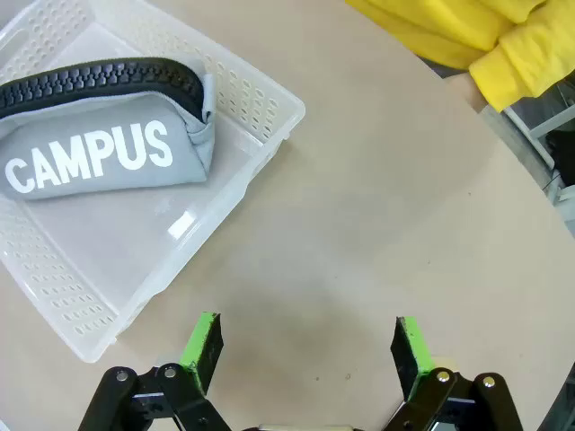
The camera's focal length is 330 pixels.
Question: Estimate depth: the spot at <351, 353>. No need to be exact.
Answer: 256 mm.

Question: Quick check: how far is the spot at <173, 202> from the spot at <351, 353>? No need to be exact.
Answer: 196 mm.

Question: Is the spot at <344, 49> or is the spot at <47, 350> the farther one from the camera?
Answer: The spot at <344, 49>.

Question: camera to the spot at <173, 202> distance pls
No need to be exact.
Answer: 258 mm.

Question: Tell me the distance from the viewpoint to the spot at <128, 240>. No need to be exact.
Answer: 248 mm.

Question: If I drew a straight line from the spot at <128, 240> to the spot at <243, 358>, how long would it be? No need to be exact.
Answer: 136 mm.

